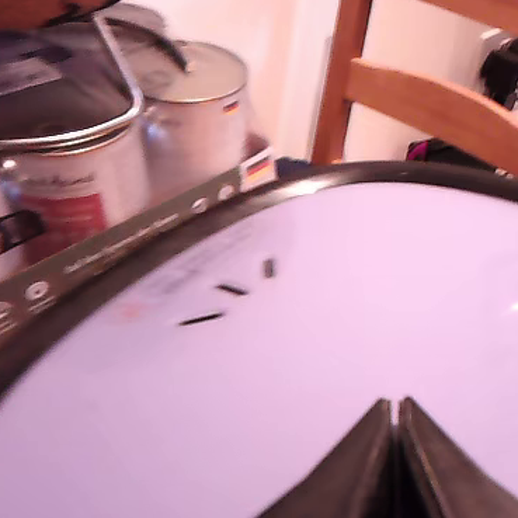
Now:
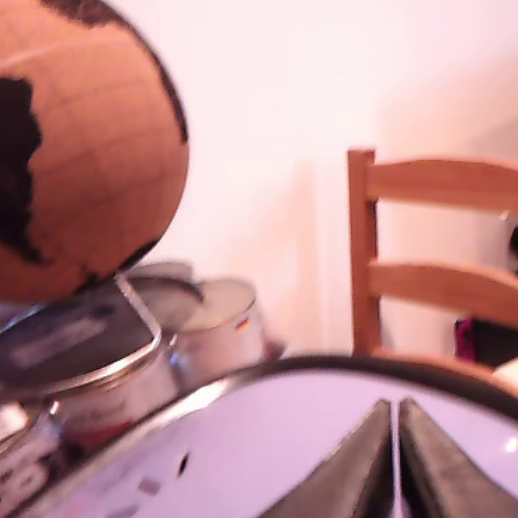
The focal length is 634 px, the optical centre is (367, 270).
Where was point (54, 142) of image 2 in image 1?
out of view
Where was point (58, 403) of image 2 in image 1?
[13, 160]
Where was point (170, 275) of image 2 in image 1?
[139, 23]
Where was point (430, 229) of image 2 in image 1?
[411, 34]
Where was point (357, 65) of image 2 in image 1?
out of view
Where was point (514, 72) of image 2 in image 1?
out of view
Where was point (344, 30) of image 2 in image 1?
out of view
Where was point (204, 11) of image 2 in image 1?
out of view
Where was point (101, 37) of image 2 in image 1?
out of view
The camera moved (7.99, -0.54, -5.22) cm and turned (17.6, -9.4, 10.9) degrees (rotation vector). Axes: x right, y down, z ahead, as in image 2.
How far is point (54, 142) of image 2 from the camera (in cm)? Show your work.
In image 1: out of view, so can't triangulate
Estimated depth: about 38.8 cm
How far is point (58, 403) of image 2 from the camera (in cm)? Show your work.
In image 1: (13, 160)
Lens distortion: small
Without the rotation = (13, 160) rotated by (-17.6, 9.4, -10.9) degrees = (141, 412)
Shift in x = 141 - 58 = 83 px
Pixels from centre = 141 - 367 = -226 px
Depth = (focal length * move right - pixels from centre * move ahead) / shift = (634 * 7.99 - (-226) * (-5.22)) / 83 = (5065.66 - 1179.72) / 83 = 3885.94 / 83 = 46.8 cm
